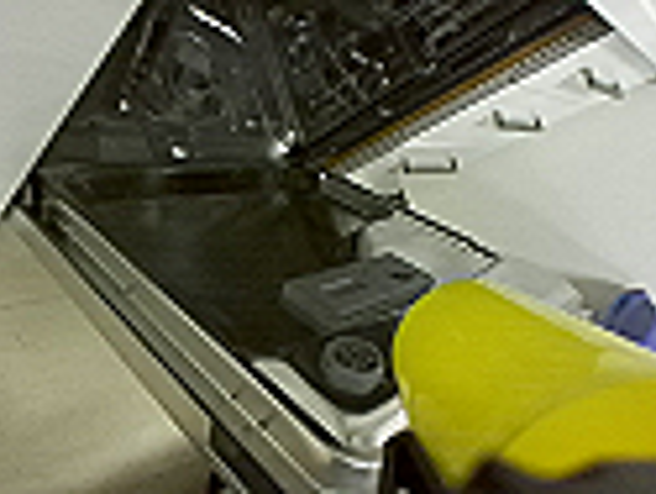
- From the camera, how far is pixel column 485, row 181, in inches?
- Roughly 55.7 in.
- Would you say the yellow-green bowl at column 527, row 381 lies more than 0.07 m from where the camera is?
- Yes.
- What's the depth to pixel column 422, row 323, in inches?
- Looks like 6.0 in.
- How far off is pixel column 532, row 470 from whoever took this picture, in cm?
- I'd estimate 8.6 cm.
